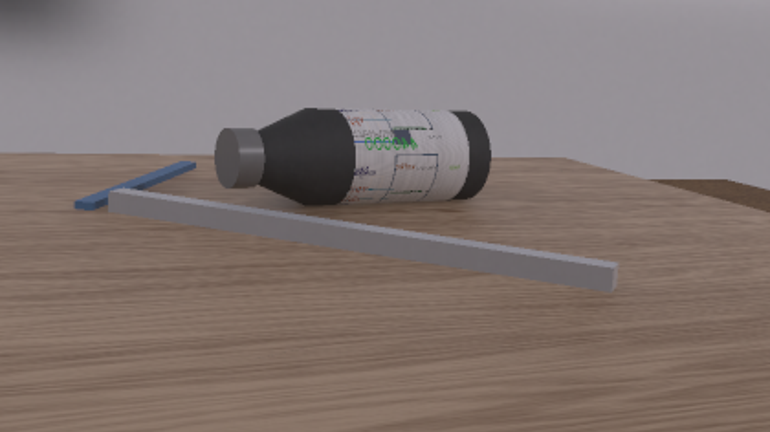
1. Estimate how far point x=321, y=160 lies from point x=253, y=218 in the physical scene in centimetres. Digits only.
6.6
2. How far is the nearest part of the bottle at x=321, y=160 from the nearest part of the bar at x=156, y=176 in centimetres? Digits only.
4.6
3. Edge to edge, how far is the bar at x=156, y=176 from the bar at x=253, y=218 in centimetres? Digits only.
0.7
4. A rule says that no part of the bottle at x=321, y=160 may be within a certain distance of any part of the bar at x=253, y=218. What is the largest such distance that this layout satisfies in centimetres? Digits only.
2.6
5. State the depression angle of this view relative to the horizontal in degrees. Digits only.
11
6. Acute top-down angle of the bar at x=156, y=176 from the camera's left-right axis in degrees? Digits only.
81
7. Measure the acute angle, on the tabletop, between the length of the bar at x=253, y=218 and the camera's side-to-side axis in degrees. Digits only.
22
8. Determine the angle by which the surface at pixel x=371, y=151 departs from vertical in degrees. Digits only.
16
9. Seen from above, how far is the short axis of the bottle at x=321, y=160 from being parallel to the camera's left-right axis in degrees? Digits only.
57
